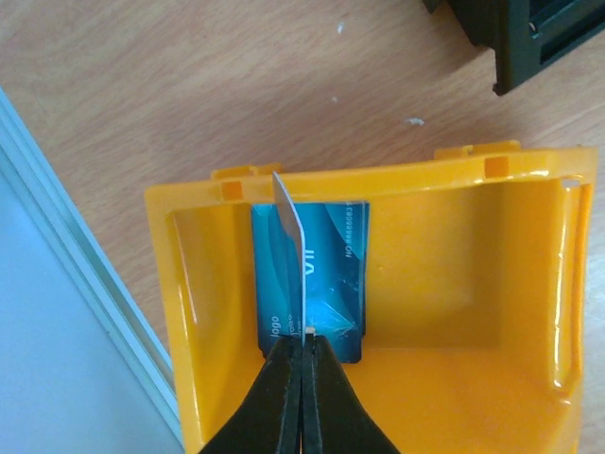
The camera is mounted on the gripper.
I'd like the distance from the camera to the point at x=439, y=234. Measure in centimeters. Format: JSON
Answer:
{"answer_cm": 19.7}
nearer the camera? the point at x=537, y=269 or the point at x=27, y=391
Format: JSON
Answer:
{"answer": "point at x=537, y=269"}
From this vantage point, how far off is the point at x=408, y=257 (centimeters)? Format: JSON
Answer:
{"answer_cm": 20.2}
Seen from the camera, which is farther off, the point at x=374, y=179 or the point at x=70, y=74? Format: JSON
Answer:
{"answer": "point at x=70, y=74"}
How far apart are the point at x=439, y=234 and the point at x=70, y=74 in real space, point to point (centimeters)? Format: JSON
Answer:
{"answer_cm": 22.7}
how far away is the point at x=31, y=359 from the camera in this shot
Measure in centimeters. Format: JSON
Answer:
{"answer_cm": 23.2}
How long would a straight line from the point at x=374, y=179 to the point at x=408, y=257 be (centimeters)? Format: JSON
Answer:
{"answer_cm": 9.2}
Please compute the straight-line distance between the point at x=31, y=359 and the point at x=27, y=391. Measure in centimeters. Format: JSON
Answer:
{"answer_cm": 1.9}
